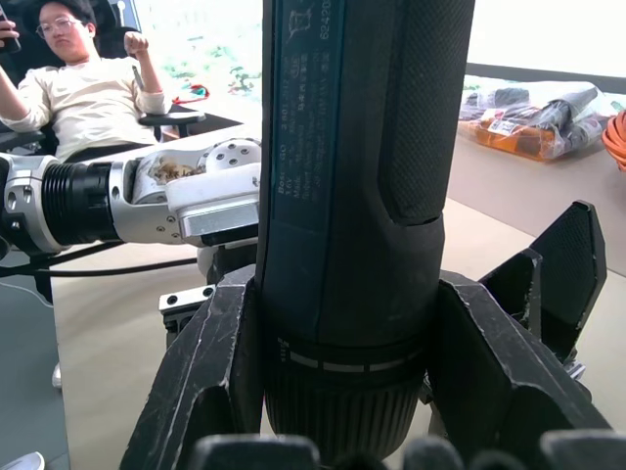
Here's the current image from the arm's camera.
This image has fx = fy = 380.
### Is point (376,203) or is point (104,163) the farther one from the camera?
point (104,163)

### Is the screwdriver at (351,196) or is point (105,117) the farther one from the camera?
point (105,117)

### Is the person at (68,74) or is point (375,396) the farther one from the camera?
the person at (68,74)

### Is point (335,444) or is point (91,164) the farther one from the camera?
point (91,164)

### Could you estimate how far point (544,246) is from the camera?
0.155 m

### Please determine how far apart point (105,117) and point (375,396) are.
1.500 m

